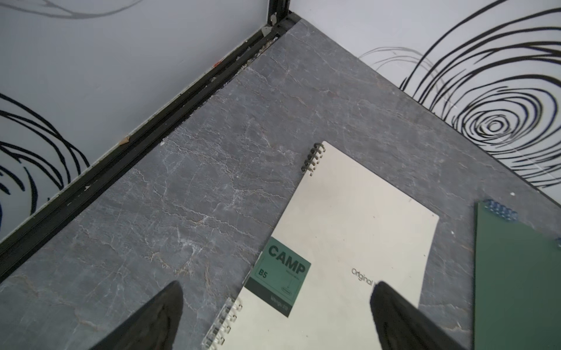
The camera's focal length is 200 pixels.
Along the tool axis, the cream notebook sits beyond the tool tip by 12.5 cm.
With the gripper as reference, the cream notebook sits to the right.
